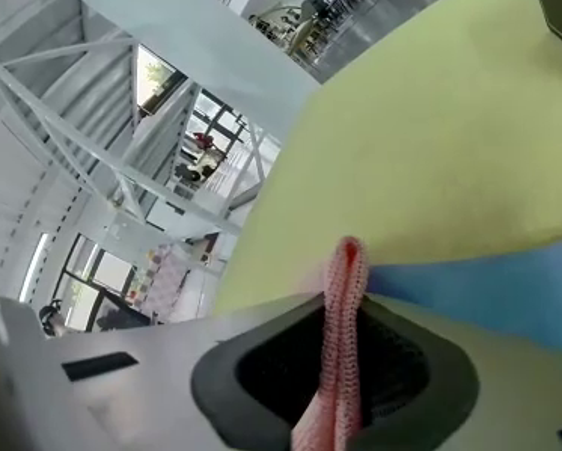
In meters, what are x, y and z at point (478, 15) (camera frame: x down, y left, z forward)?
(-0.188, -0.169, 0.101)

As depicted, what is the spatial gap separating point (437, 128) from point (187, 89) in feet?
3.541

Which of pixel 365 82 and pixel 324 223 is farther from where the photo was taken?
pixel 365 82

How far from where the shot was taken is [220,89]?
81.9 cm

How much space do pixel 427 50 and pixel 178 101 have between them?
40.34 inches

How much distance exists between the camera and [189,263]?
7.765 ft

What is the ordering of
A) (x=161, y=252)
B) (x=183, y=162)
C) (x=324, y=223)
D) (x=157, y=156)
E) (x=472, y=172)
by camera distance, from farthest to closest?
(x=183, y=162) → (x=161, y=252) → (x=157, y=156) → (x=324, y=223) → (x=472, y=172)

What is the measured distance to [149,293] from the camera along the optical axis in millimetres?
2113

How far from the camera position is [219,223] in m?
0.893

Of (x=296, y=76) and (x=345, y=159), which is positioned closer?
(x=345, y=159)

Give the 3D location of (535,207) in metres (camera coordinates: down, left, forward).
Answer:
(-0.002, -0.100, 0.057)

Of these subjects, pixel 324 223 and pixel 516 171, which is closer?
pixel 516 171

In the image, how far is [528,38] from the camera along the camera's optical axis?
60mm

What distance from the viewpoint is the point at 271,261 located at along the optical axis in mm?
243

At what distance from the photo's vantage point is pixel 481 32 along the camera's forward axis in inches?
3.84

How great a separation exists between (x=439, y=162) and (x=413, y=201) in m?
0.029

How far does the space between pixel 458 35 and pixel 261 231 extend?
31.2 centimetres

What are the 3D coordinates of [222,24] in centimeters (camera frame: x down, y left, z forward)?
(-73.4, 27.0, 68.6)

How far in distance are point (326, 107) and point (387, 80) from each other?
132 millimetres

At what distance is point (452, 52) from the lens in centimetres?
12.2

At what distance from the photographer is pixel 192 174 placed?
575.2 cm

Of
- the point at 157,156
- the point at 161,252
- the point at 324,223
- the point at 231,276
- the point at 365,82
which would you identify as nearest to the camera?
the point at 324,223

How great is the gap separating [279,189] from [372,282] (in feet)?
0.749
